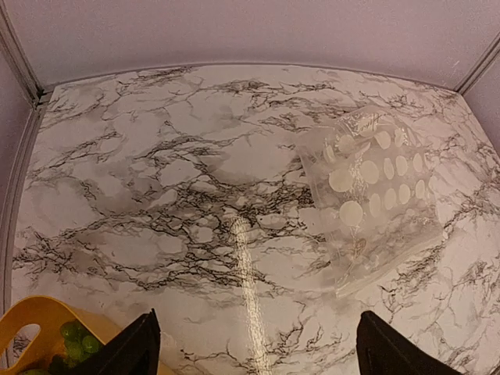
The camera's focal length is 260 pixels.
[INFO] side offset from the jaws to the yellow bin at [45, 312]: 20cm to the left
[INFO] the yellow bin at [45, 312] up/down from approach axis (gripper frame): 9cm down
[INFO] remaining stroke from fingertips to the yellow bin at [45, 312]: 5cm
